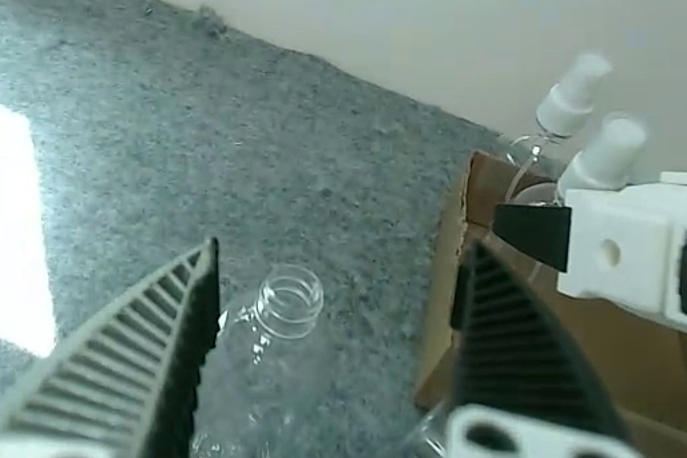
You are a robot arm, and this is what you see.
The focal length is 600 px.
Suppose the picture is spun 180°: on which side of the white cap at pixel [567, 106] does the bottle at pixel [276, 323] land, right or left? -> right
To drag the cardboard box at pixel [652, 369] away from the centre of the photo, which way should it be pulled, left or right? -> right
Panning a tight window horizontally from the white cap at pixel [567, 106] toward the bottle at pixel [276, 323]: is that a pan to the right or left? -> left
